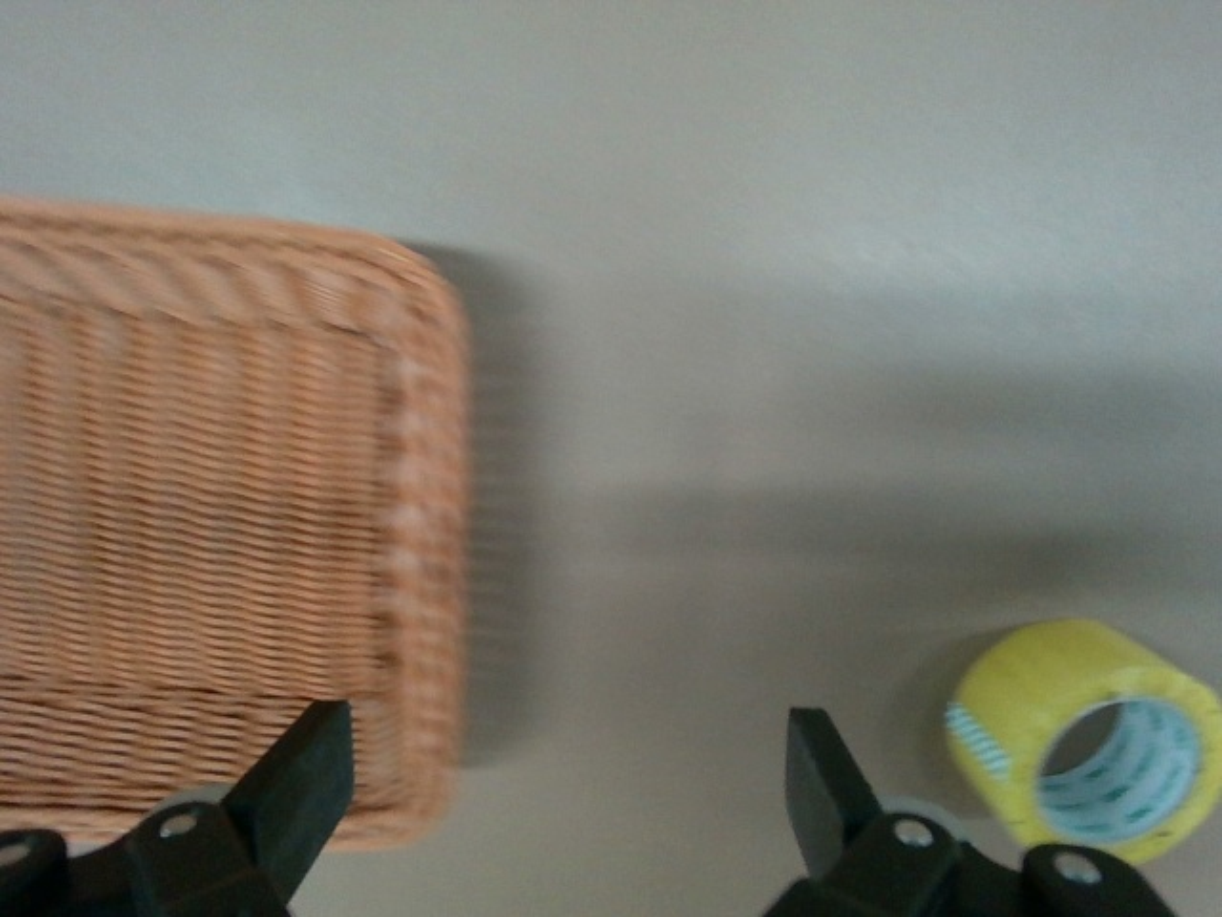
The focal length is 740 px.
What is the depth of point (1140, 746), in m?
0.375
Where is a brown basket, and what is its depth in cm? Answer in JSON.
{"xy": [235, 392], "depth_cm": 31.0}
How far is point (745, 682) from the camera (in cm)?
36.9
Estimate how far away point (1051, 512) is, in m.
0.359
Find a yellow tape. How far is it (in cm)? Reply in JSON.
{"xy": [1148, 784], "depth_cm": 36.6}
